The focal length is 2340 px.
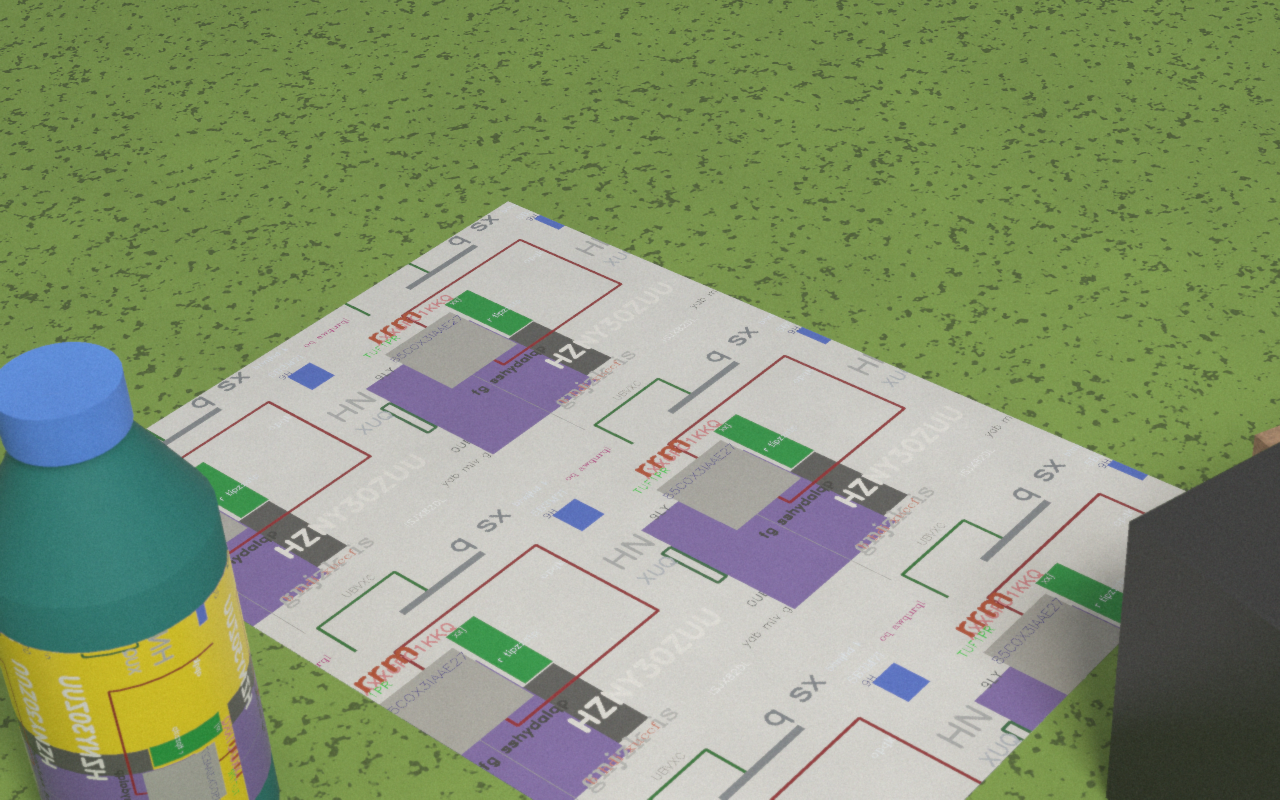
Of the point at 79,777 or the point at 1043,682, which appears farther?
the point at 1043,682

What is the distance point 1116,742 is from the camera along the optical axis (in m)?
0.582

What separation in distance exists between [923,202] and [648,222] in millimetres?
98

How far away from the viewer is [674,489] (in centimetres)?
70.7

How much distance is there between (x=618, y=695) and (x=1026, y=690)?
0.361 ft

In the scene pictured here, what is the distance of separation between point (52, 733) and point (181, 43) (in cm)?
46.3

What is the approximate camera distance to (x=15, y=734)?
2.098 ft

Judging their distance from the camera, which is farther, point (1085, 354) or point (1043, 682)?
point (1085, 354)

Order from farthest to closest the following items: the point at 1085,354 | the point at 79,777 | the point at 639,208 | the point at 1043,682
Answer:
the point at 639,208 > the point at 1085,354 > the point at 1043,682 > the point at 79,777

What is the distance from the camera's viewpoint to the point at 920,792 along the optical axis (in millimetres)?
602

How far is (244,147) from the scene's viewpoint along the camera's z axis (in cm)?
88.9

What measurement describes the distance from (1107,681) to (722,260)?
0.237 m

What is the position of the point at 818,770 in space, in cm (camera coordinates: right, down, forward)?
(4.7, 9.7, 61.0)

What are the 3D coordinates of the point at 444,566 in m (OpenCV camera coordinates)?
(-0.057, 0.049, 0.685)

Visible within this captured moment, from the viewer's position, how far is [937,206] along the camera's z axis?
0.826 metres

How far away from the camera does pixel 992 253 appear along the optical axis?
80.0 cm

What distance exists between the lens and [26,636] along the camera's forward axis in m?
0.540
